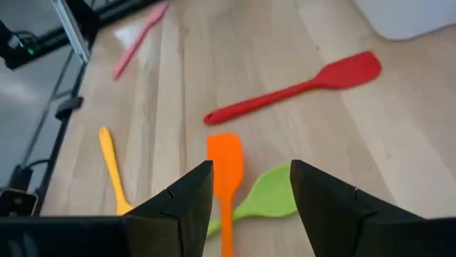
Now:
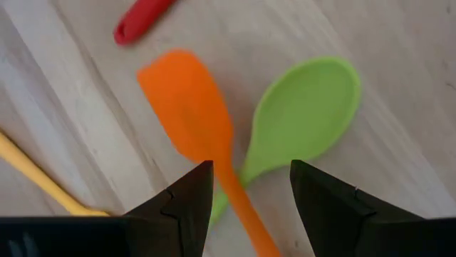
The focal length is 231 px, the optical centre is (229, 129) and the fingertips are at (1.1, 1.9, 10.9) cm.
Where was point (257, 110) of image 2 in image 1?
[258, 179]
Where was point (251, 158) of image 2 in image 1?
[245, 203]
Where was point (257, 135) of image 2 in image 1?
[253, 192]
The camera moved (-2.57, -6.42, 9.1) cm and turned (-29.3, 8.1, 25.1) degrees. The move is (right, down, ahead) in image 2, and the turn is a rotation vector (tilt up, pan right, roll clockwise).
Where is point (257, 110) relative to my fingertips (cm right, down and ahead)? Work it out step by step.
In image 1: (258, 179)
Lens distortion: small
Without the rotation = (258, 179) rotated by (29.3, -8.1, -25.1) degrees = (218, 51)
Shift in y = 51 - 110 = -59 px
Pixels from centre = 51 - 129 = -78 px
Depth = (focal length × move down - pixels from centre × move ahead) / shift = (231 × (-6.42) - (-78) × 9.1) / (-59) = (-1483.02 - (-709.8)) / (-59) = -773.22 / (-59) = 13.1 cm
Right of the camera = (x - centre x) × depth / focal length = (257 - 229) × 13.1 / 231 = 1.6 cm
Down from the camera = (y - centre y) × depth / focal length = (110 - 129) × 13.1 / 231 = -1.1 cm
From the fingertips = (right, down, depth) - fingertips = (1.6, -1.1, 13.1) - (1.1, 1.9, 10.9) = (0.5, -3.0, 2.2) cm
Between the fingers? no
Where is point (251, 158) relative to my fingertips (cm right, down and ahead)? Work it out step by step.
In image 1: (245, 203)
Lens distortion: small
Without the rotation = (245, 203) rotated by (29.3, -8.1, -25.1) degrees = (216, 79)
Shift in y = 79 - 158 = -79 px
Pixels from centre = 79 - 129 = -50 px
Depth = (focal length × move down - pixels from centre × move ahead) / shift = (231 × (-6.42) - (-50) × 9.1) / (-79) = (-1483.02 - (-455)) / (-79) = -1028.02 / (-79) = 13.0 cm
Right of the camera = (x - centre x) × depth / focal length = (251 - 229) × 13.0 / 231 = 1.2 cm
Down from the camera = (y - centre y) × depth / focal length = (158 - 129) × 13.0 / 231 = 1.6 cm
From the fingertips = (right, down, depth) - fingertips = (1.2, 1.6, 13.0) - (1.1, 1.9, 10.9) = (0.1, -0.3, 2.1) cm
Between the fingers? no
